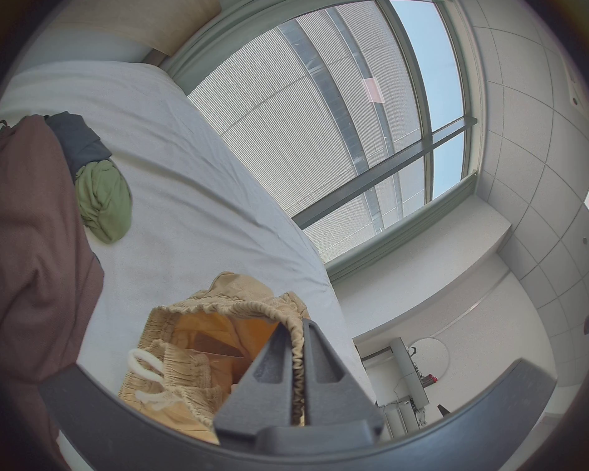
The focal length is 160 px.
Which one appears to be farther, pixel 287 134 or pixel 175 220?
pixel 287 134

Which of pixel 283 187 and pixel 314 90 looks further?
pixel 283 187

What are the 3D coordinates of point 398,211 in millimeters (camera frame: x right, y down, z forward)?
(1286, -293, 1786)

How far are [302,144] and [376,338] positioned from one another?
2545 mm

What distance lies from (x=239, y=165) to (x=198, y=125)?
0.335 meters

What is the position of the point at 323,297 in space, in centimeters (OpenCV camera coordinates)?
(18.1, 38.5, 96.1)

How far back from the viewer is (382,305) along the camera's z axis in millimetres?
1706

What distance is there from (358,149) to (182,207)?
143.1 cm

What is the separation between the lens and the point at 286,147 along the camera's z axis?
1141 millimetres

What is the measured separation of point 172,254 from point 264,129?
109.5cm

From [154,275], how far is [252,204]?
1.924 feet

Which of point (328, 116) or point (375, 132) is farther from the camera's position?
point (375, 132)

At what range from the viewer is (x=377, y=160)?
138.6cm

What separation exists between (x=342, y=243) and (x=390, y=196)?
30.23 inches

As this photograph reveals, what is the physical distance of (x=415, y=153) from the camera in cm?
124.6

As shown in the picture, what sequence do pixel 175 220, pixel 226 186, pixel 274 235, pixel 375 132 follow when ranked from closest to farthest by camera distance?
pixel 175 220
pixel 226 186
pixel 274 235
pixel 375 132

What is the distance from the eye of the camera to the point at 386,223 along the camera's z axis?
185.4cm

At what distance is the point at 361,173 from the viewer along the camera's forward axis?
1.449 m

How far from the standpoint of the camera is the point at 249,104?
0.871 metres

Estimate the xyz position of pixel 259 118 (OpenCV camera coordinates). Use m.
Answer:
(-0.242, -0.804, 0.956)

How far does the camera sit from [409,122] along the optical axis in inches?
45.54

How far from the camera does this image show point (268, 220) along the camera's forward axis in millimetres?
834

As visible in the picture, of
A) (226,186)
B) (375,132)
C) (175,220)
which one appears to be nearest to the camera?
(175,220)
